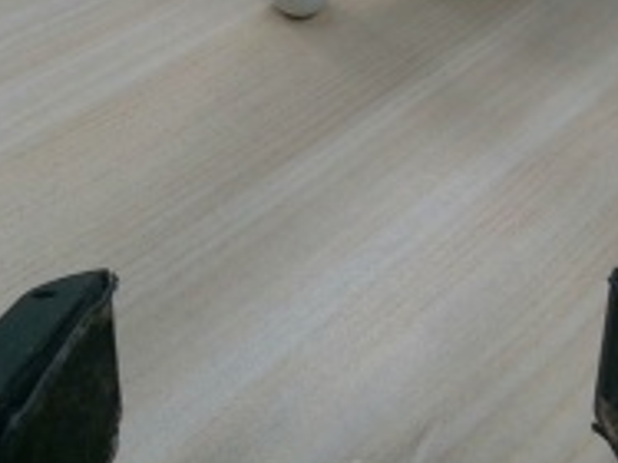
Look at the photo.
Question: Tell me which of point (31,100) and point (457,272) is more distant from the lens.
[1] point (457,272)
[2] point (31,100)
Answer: [2]

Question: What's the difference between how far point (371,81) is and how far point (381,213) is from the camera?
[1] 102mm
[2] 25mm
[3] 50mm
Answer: [2]

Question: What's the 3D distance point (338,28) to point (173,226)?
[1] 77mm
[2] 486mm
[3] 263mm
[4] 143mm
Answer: [1]

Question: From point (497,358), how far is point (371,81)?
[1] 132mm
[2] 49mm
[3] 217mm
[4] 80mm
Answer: [4]

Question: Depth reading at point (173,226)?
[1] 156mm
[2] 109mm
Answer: [1]

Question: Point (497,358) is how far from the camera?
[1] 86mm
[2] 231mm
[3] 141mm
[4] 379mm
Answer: [3]

